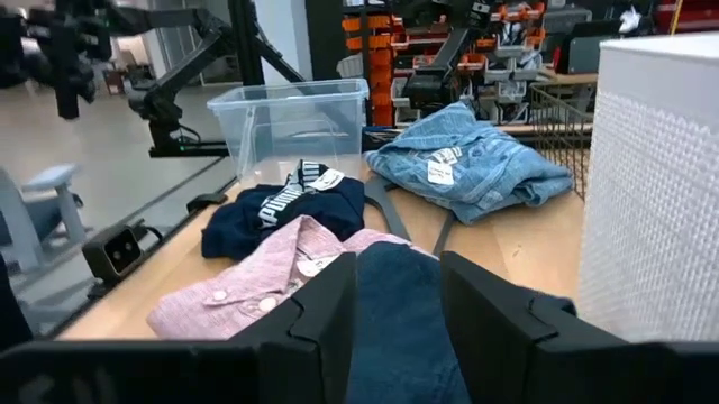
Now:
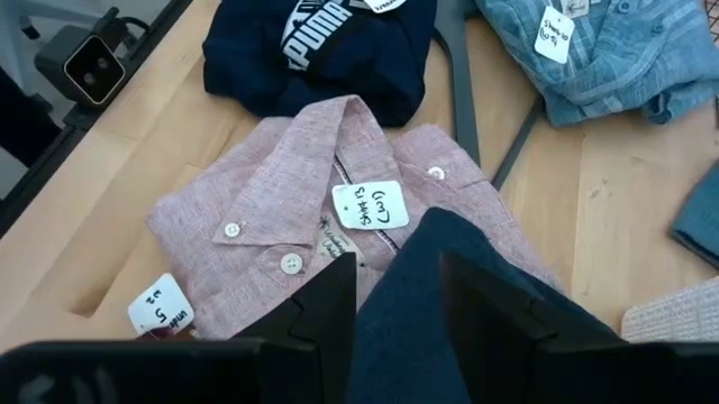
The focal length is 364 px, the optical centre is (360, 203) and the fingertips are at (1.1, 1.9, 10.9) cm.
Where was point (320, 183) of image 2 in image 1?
[288, 259]
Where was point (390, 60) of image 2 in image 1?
[335, 208]
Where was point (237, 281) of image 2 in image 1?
[223, 326]
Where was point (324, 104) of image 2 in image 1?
[285, 225]
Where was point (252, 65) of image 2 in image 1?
[237, 230]
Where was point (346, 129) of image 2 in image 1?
[304, 235]
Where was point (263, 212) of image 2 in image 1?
[245, 281]
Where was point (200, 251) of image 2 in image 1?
[193, 318]
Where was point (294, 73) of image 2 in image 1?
[267, 228]
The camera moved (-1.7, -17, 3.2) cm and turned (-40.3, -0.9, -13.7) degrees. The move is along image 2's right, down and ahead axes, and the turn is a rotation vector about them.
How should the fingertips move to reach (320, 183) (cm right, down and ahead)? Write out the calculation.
In image 1: (288, 259)
Lens distortion: small
Corrected for the turn = (288, 259) rotated by (40.3, 0.9, 13.7) degrees = (304, -41)
Shift in y = -41 − 183 = -224 px
Pixels from centre = -41 − 203 = -244 px
Depth = (focal length × move down − pixels from centre × move ahead) / shift = (364 × (-17) − (-244) × 3.2) / (-224) = (-6188 − (-780.8)) / (-224) = -5407.2 / (-224) = 24.1 cm
Right of the camera = (x − centre x) × depth / focal length = (320 − 360) × 24.1 / 364 = -2.6 cm
Down from the camera = (y − centre y) × depth / focal length = (183 − 203) × 24.1 / 364 = -1.3 cm
Offset = (right, down, depth) − fingertips = (-2.6, -1.3, 24.1) − (1.1, 1.9, 10.9) = (-3.7, -3.2, 13.2) cm
Between the fingers? no
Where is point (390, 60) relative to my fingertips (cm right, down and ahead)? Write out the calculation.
In image 1: (335, 208)
Lens distortion: small
Corrected for the turn = (335, 208) rotated by (40.3, 0.9, 13.7) degrees = (372, -102)
Shift in y = -102 − 60 = -162 px
Pixels from centre = -102 − 203 = -305 px
Depth = (focal length × move down − pixels from centre × move ahead) / shift = (364 × (-17) − (-305) × 3.2) / (-162) = (-6188 − (-976)) / (-162) = -5212 / (-162) = 32.2 cm
Right of the camera ≈ 2.7 cm
Down from the camera ≈ -12.8 cm
Offset = (right, down, depth) − fingertips = (2.7, -12.8, 32.2) − (1.1, 1.9, 10.9) = (1.6, -14.7, 21.3) cm
Between the fingers? no
